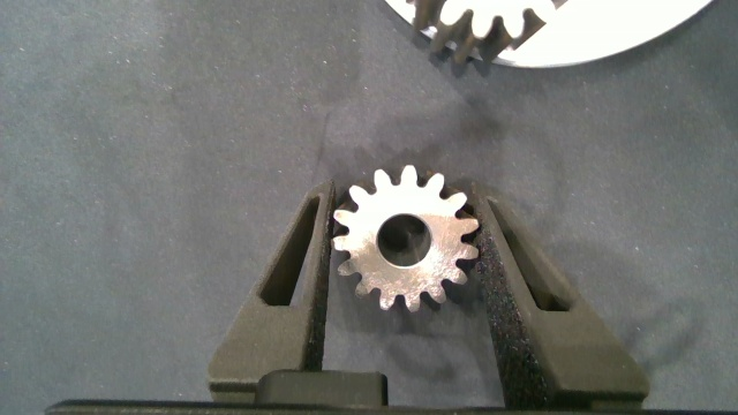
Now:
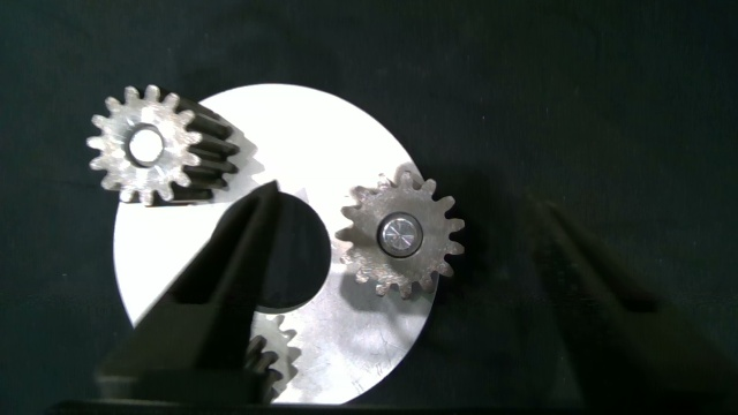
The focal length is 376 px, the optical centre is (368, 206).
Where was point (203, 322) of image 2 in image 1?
on the gripper
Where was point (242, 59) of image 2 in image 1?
out of view
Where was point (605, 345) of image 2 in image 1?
on the gripper
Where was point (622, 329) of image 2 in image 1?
on the gripper
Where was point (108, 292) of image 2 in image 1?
out of view
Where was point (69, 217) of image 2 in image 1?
out of view
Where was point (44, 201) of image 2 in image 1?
out of view
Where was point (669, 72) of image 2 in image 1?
out of view
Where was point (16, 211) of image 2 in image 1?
out of view
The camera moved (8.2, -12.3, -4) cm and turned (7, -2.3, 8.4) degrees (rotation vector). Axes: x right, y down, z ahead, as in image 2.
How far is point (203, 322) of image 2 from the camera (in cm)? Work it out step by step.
Match in image 1: it moves with the camera, so can't triangulate
Estimated depth: about 7.3 cm
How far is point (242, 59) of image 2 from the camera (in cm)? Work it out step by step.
Match in image 1: out of view, so can't triangulate
Estimated depth: about 16.2 cm
